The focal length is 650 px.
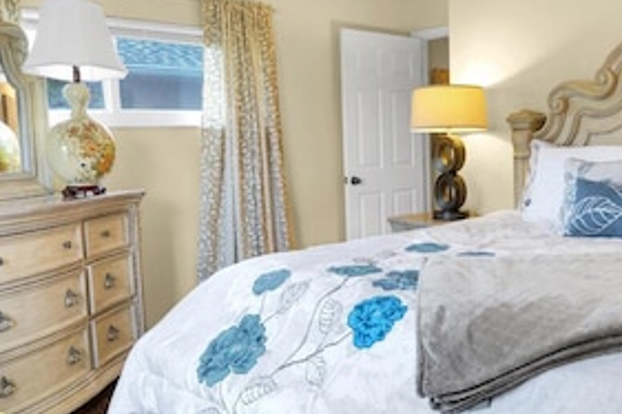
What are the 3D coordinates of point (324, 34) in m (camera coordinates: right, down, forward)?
(0.13, -1.24, 4.71)

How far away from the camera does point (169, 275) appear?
4.19 m

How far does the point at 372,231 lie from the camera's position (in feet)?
16.3

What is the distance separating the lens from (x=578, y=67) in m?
3.47

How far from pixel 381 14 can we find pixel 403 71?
1.54 feet

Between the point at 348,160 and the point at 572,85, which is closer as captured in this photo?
the point at 572,85

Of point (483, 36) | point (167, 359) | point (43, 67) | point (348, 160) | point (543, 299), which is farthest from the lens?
point (348, 160)

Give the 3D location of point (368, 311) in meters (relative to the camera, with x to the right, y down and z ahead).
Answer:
(0.16, 0.27, 1.65)

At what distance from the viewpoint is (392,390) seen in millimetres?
1461

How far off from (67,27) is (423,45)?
2.98m

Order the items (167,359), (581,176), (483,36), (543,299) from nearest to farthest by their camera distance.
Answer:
(543,299) → (167,359) → (581,176) → (483,36)

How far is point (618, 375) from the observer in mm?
1125

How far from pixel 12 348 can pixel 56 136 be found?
3.38 ft

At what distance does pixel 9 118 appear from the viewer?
335 centimetres

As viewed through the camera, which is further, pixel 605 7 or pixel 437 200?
pixel 437 200

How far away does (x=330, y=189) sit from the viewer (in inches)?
190

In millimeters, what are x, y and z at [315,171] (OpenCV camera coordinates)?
(65, -253, 4734)

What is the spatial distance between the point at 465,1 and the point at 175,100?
193cm

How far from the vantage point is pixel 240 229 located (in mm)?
4242

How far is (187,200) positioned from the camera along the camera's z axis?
423 cm

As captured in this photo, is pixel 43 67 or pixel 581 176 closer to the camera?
pixel 581 176

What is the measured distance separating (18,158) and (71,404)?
3.95 feet

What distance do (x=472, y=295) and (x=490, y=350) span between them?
0.16 meters
